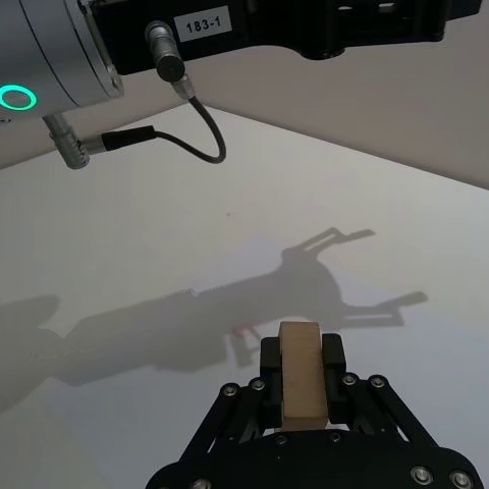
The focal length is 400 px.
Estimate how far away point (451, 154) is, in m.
0.429
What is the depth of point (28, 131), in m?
0.599
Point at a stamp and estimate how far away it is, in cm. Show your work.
Position in the image: (302, 391)
Endpoints: (282, 376), (323, 374)
Apparent span = √((323 - 282)² + (376 - 374)²) = 41 px
True span ≈ 1.6 cm
Distance from the camera = focal length × true span / apparent span = 400 × 1.6 / 41 = 15.6 cm
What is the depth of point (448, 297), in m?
0.307
